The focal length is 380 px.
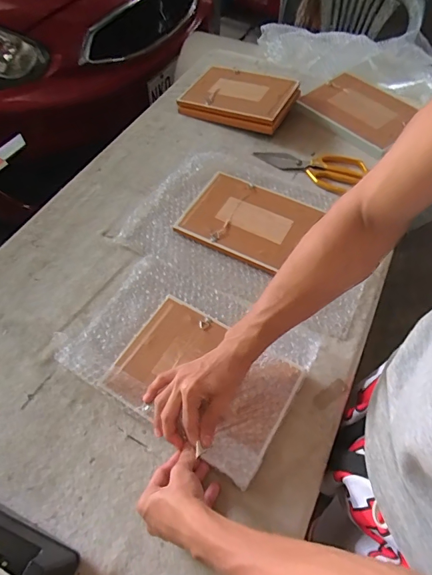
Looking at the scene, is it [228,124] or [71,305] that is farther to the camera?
[228,124]

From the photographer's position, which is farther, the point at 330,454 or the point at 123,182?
the point at 123,182

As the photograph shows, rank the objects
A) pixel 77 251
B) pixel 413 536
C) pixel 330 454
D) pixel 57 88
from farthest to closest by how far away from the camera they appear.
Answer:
pixel 57 88 > pixel 77 251 > pixel 330 454 > pixel 413 536

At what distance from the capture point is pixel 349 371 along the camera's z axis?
0.533 m

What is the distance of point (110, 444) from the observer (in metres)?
0.479

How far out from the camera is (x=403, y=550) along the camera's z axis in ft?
1.133

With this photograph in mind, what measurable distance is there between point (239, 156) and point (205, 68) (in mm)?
348

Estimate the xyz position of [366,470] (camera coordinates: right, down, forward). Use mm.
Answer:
(159, 194, 397)

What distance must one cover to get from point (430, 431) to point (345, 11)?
156.8 centimetres

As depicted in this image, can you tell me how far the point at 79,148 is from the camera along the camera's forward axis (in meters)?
1.276

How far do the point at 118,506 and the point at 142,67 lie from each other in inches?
52.42

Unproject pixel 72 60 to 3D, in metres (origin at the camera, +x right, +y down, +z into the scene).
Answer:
(-0.449, -0.710, 1.175)

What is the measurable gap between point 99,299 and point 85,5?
1025 mm

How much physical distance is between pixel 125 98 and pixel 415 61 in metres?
0.909

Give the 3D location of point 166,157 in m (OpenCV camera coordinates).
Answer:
(-0.103, -0.271, 0.782)

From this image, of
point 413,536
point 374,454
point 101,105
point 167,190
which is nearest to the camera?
point 413,536

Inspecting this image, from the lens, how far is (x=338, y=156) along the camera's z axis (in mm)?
781

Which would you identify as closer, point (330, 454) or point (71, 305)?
point (330, 454)

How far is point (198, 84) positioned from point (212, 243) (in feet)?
1.597

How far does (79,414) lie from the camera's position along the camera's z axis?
49.6cm

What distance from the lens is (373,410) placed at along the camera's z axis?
417 millimetres

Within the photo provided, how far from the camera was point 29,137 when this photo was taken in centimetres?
110.6

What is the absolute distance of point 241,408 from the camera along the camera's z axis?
1.581 ft
